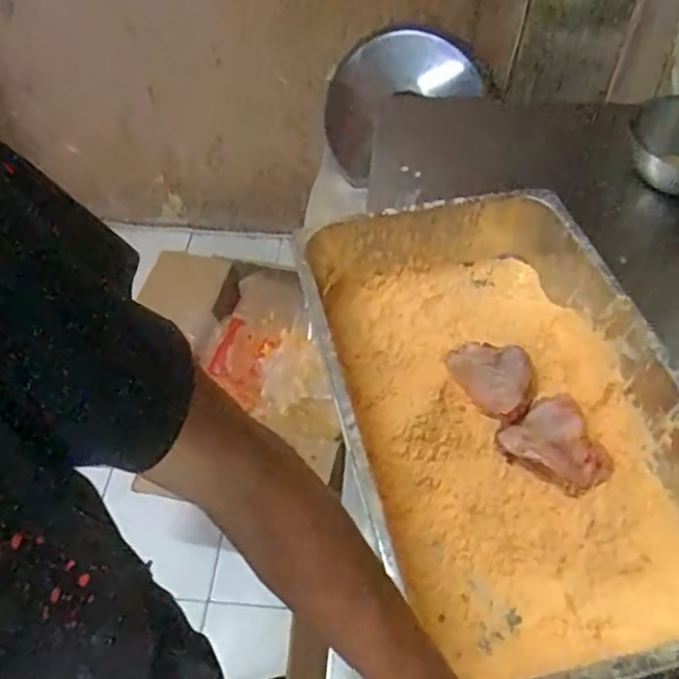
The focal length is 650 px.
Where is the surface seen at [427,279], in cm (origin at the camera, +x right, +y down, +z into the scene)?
(11.3, -7.7, 83.9)

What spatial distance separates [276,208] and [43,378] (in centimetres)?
140.7

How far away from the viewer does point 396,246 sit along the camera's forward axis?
0.83 metres

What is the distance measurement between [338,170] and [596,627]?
1.61 m

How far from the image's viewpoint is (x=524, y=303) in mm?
834

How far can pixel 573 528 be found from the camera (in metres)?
0.60

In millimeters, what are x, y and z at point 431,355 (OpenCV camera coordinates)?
(109, 19, 768)

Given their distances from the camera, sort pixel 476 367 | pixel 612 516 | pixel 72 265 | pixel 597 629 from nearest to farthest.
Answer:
pixel 72 265 < pixel 597 629 < pixel 612 516 < pixel 476 367

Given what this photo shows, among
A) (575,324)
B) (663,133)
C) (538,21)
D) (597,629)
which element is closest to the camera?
(597,629)

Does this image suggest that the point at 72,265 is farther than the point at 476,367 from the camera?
No

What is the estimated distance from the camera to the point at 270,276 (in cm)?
157.1

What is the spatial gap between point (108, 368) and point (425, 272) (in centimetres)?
58.0

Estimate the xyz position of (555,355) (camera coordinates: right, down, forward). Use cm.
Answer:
(24.6, 1.8, 73.9)

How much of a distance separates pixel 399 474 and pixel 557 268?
13.46 inches

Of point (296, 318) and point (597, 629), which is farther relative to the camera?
point (296, 318)

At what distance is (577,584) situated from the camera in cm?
58.9

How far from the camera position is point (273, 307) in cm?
161.4

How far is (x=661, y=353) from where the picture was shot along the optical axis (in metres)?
0.65

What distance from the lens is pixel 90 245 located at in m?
0.28

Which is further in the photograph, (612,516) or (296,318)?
(296,318)

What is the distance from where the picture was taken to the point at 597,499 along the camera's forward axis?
2.077ft

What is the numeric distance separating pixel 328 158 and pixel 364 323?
4.330 feet

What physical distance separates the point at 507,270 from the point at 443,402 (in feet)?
0.81
